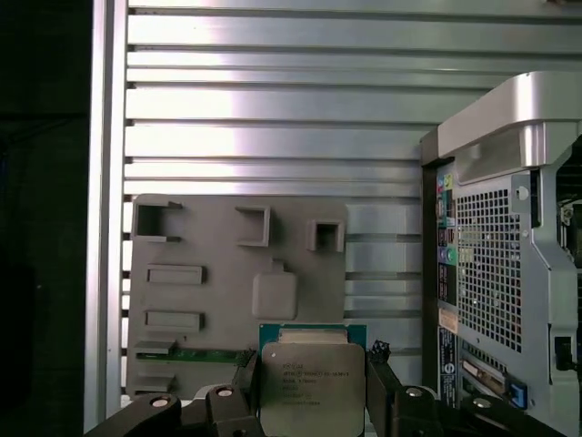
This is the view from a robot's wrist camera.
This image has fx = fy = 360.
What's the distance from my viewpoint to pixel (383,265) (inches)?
14.9 in.
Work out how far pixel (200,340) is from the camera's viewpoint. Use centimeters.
36.6 cm.
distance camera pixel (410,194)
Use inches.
15.0 in.
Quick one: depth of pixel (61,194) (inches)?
47.0 in.
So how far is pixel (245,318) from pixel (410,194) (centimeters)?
21.4 cm.
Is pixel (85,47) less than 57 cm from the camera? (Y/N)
N.
